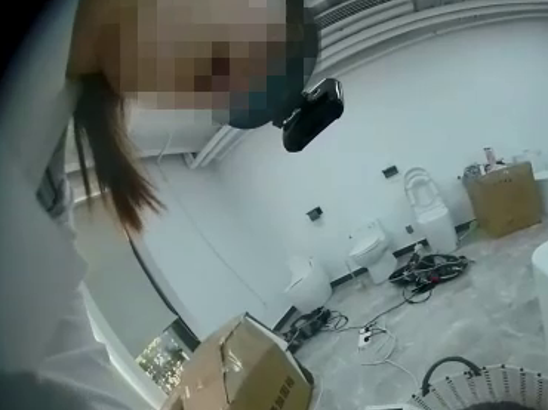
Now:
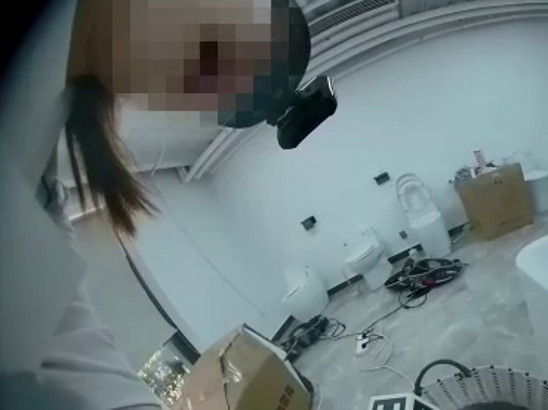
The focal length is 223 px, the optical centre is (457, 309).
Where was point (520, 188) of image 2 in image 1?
[529, 187]
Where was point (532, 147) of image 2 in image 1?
[542, 146]
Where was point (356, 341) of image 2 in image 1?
[358, 334]
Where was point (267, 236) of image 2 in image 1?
[272, 225]
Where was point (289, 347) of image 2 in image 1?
[290, 337]
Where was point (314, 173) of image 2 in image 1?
[322, 164]
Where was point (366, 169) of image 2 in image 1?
[375, 162]
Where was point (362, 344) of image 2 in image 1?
[364, 337]
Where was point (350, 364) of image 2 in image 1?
[352, 357]
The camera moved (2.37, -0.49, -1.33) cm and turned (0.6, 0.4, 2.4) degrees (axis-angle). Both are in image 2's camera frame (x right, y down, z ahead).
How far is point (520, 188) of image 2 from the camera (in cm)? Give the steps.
In image 1: (529, 187)
Lens distortion: too large to triangulate
Depth ≈ 202.4 cm
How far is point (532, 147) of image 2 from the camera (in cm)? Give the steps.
In image 1: (542, 146)
Lens distortion: too large to triangulate
Depth ≈ 248.0 cm
